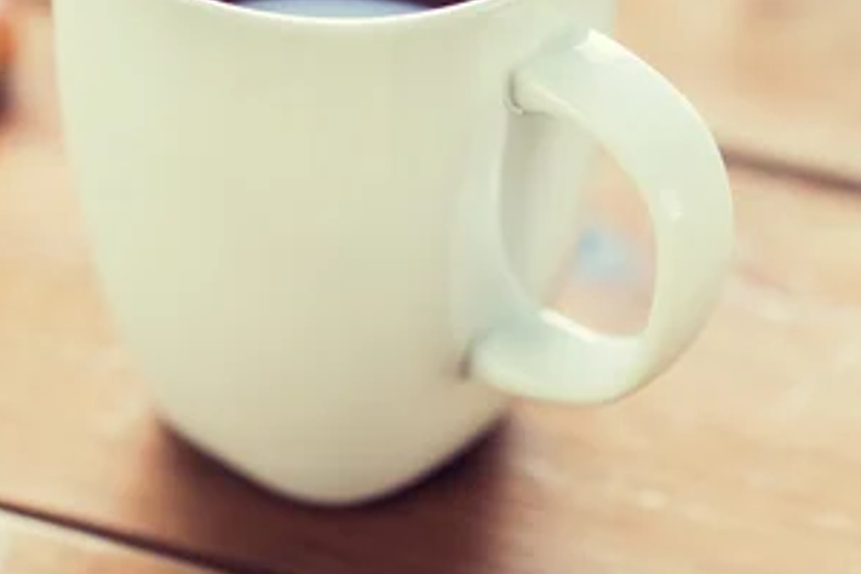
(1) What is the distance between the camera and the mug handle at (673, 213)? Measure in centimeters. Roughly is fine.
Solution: Roughly 48 cm.
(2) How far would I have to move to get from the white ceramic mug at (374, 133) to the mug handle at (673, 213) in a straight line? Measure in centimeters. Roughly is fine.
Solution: They're about 5 cm apart.
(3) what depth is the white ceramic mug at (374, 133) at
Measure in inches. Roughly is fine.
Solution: 19 in from the camera.
